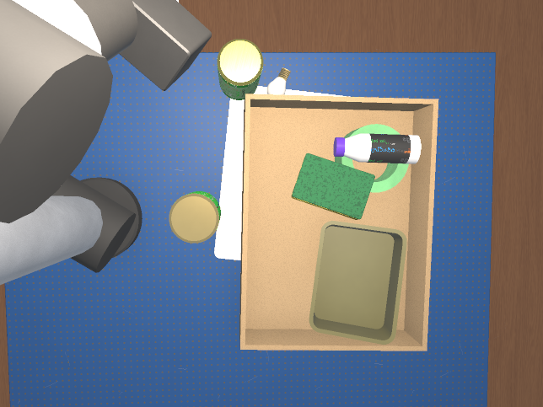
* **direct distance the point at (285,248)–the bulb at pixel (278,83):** 0.28 metres
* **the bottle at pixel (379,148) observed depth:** 0.65 metres
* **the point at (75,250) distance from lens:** 0.49 metres
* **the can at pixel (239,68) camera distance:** 0.60 metres
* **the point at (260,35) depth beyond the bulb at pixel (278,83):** 0.91 metres
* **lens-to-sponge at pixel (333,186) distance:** 0.66 metres
